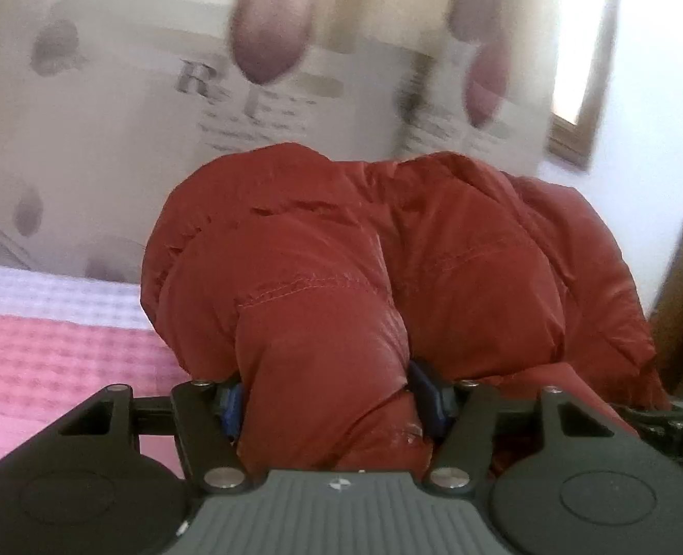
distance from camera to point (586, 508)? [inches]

1.7

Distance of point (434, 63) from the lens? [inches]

15.1

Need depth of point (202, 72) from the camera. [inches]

14.0

